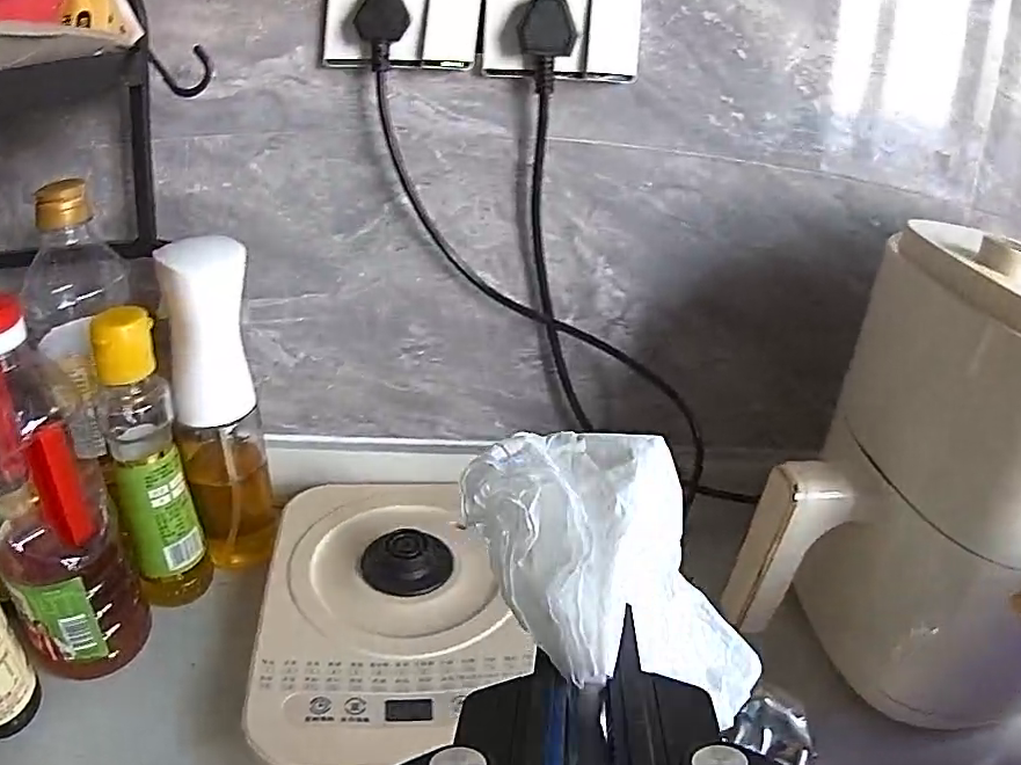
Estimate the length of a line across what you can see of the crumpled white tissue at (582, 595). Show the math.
True span ~ 3.0 cm
Edges: (520, 622), (682, 553)
Span in pixels = sqrt((682 - 520)**2 + (622 - 553)**2) = 176 px
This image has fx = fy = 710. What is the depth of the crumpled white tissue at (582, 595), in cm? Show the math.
Distance from the camera = focal length * true span / span in pixels = 710 * 3.0 / 176 = 12.1 cm
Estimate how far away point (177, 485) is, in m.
0.360
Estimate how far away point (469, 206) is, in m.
0.399
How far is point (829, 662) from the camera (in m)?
0.410
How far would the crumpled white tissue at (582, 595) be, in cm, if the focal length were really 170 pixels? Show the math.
Distance from the camera = focal length * true span / span in pixels = 170 * 3.0 / 176 = 2.9 cm
